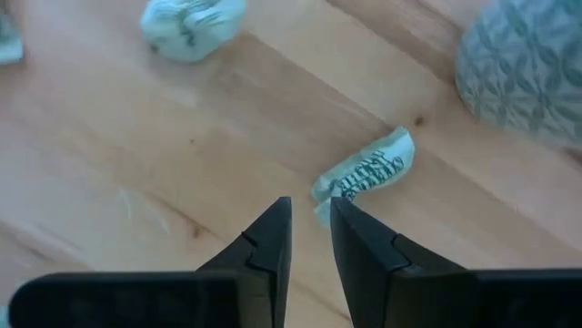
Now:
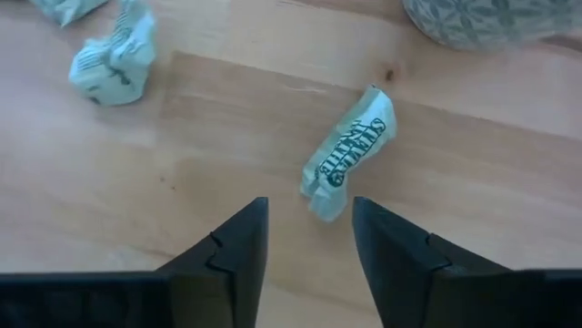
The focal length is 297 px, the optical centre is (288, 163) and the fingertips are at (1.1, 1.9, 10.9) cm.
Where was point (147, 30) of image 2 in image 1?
[234, 10]
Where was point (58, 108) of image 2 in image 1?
[115, 42]
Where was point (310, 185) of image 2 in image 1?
[322, 192]
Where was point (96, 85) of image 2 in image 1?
[164, 37]
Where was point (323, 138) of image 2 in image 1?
[346, 156]
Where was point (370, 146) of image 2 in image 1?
[386, 179]
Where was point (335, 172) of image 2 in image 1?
[350, 191]
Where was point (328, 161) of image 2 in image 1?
[347, 179]
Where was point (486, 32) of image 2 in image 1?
[513, 124]
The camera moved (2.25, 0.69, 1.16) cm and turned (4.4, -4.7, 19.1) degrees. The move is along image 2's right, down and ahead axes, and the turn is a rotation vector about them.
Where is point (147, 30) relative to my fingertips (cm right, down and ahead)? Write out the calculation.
Match in image 1: (234, 10)
Lens distortion: small
Without the rotation = (234, 10) rotated by (-4.4, 4.7, -19.1) degrees = (219, 60)
Shift in x = 219 − 147 = 72 px
Pixels from centre = 219 − 288 = -69 px
Depth = (focal length × move right − pixels from centre × move ahead) / shift = (297 × 2.25 − (-69) × 1.16) / 72 = (668.25 − (-80.04)) / 72 = 748.29 / 72 = 10.4 cm
Right of the camera = (x − centre x) × depth / focal length = (147 − 288) × 10.4 / 297 = -4.9 cm
Down from the camera = (y − centre y) × depth / focal length = (30 − 163) × 10.4 / 297 = -4.7 cm
From the fingertips = (right, down, depth) − fingertips = (-4.9, -4.7, 10.4) − (1.1, 1.9, 10.9) = (-6.0, -6.6, -0.5) cm
Between the fingers? no
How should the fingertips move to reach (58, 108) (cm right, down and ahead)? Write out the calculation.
Match in image 1: (115, 42)
Lens distortion: small
Without the rotation = (115, 42) rotated by (-4.4, 4.7, -19.1) degrees = (125, 127)
Shift in x = 125 − 58 = 67 px
Pixels from centre = 125 − 288 = -163 px
Depth = (focal length × move right − pixels from centre × move ahead) / shift = (297 × 2.25 − (-163) × 1.16) / 67 = (668.25 − (-189.08)) / 67 = 857.33 / 67 = 12.8 cm
Right of the camera ≈ -10.1 cm
Down from the camera ≈ -2.4 cm
From the fingertips = (right, down, depth) − fingertips = (-10.1, -2.4, 12.8) − (1.1, 1.9, 10.9) = (-11.2, -4.3, 1.9) cm
Between the fingers? no
